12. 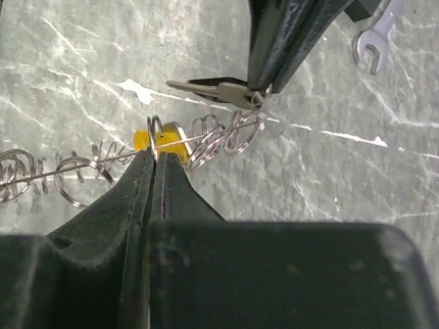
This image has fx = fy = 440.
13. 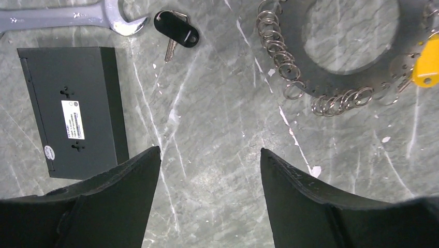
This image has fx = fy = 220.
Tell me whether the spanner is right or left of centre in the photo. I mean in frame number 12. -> right
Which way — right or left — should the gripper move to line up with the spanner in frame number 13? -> left
